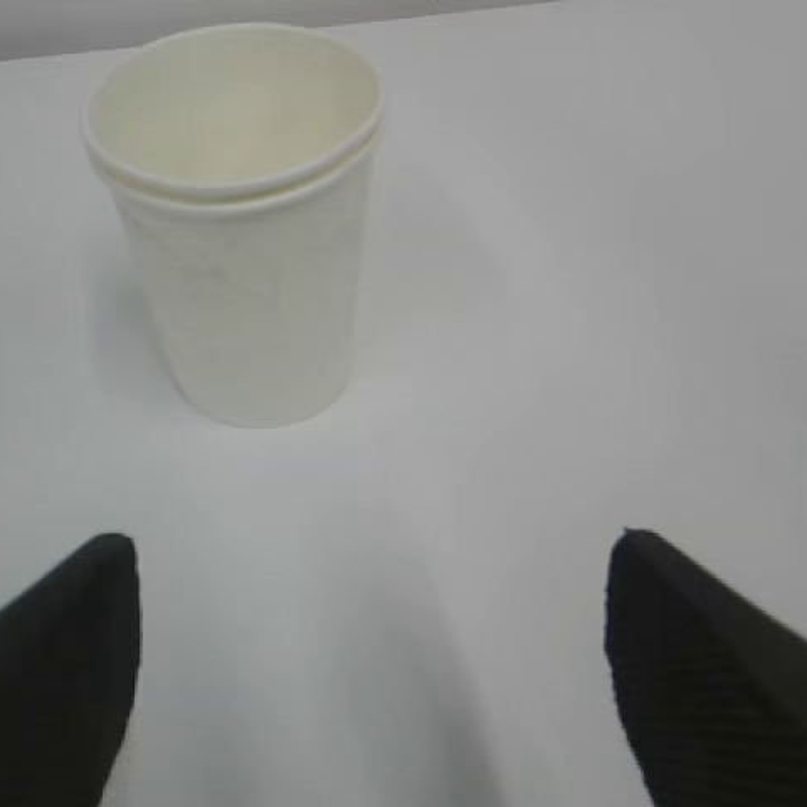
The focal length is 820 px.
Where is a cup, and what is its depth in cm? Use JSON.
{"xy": [232, 135], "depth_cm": 23.0}
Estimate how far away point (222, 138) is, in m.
0.23
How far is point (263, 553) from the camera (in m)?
0.20
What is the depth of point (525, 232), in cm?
29.5
